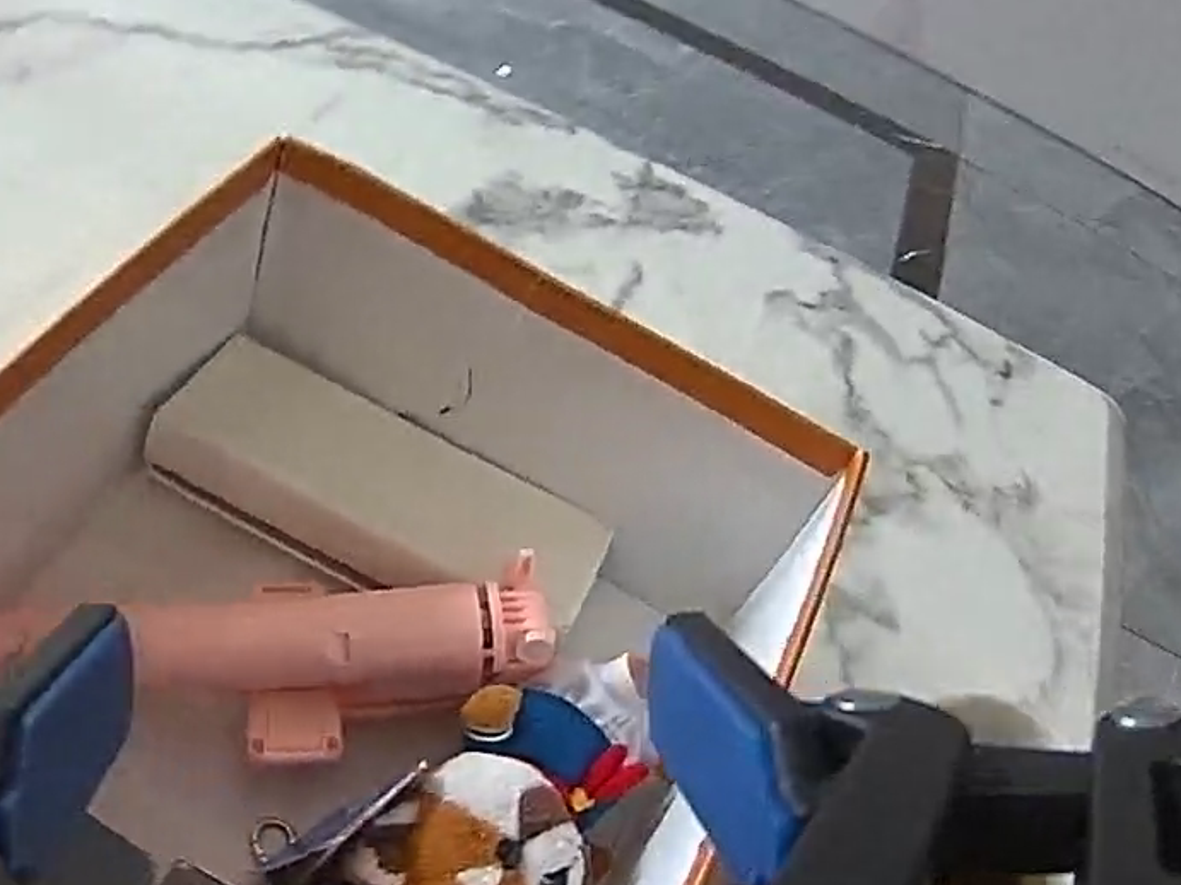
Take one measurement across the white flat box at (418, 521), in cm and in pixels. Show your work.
Actual span ≈ 14.8 cm
Edge pixels: (171, 394), (582, 605)
Apparent span = sqrt((582 - 171)^2 + (605 - 394)^2) = 462 px
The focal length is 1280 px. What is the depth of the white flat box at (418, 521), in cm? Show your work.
Depth = focal length * actual span / apparent span = 1280 * 14.8 / 462 = 41.0 cm
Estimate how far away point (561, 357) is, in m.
0.381
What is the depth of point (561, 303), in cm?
36.9
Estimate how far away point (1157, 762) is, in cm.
7.4
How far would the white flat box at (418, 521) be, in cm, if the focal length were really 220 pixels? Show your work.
Depth = focal length * actual span / apparent span = 220 * 14.8 / 462 = 7.0 cm
